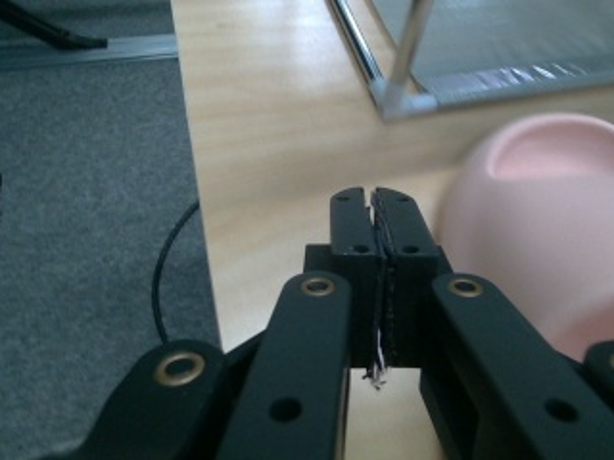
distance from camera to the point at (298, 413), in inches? Estimated at 2.1 inches.
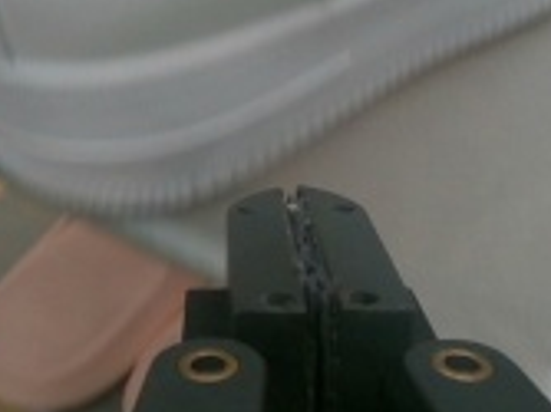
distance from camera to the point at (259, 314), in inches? Estimated at 3.1 inches.
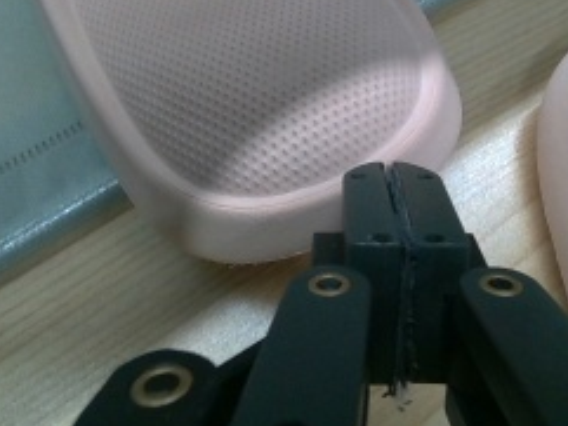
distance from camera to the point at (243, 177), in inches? Estimated at 4.5 inches.
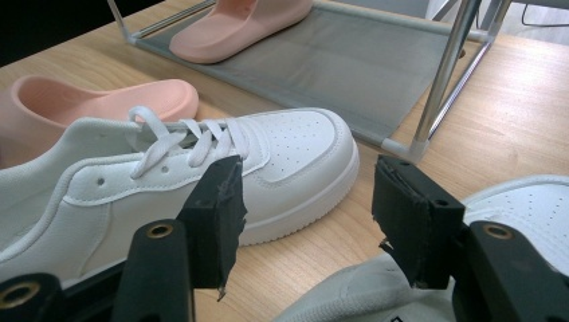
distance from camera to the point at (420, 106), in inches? Estimated at 12.2 inches.
